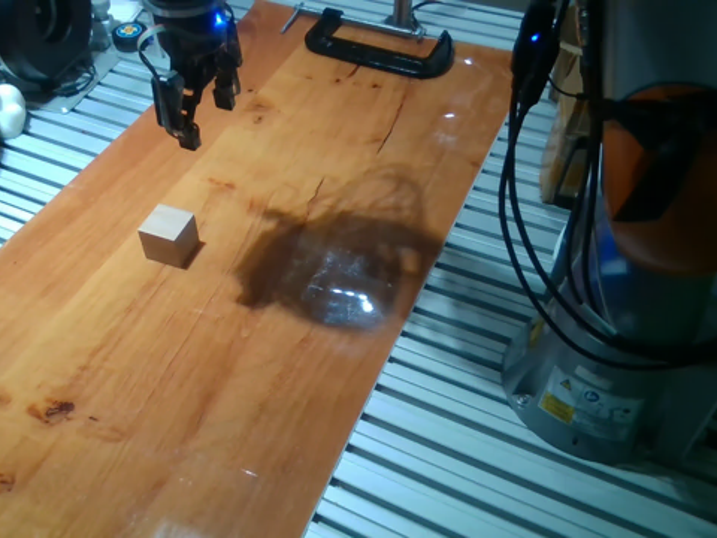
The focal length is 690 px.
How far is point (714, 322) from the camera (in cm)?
66.0
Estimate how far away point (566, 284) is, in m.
0.70
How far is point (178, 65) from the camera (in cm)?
74.5
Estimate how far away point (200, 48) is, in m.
0.73
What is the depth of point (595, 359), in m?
0.68
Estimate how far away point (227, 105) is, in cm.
87.0
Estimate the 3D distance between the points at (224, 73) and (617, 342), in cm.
51.8
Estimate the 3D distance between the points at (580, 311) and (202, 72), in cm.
47.3
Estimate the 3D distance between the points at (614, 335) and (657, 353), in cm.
4.2
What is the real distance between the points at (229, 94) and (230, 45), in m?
0.06
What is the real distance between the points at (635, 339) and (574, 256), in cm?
10.2
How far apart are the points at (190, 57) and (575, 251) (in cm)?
45.2
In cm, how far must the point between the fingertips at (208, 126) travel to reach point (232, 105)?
4.4
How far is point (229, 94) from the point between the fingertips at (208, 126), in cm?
4.8
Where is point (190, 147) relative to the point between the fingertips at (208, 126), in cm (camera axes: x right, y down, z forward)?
-1.6, 3.2, -3.6
